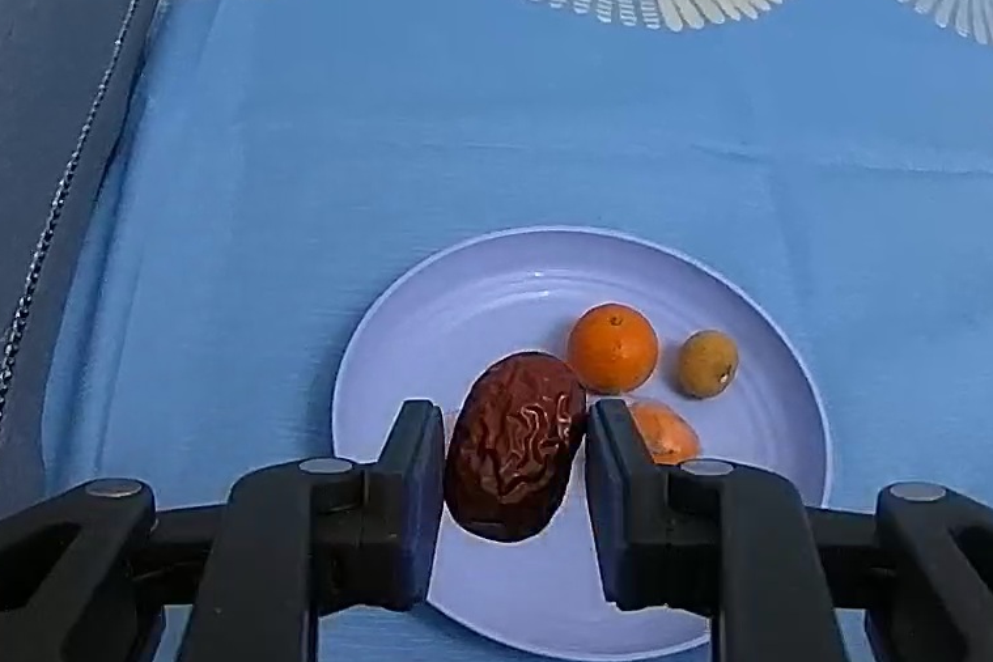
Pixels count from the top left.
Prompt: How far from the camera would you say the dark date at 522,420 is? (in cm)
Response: 13.6 cm

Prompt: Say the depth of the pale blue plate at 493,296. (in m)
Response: 0.430 m

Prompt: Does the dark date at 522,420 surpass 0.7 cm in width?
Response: yes

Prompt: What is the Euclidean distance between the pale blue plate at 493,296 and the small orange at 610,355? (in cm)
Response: 6.3 cm

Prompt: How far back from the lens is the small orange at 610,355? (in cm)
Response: 39.5 cm

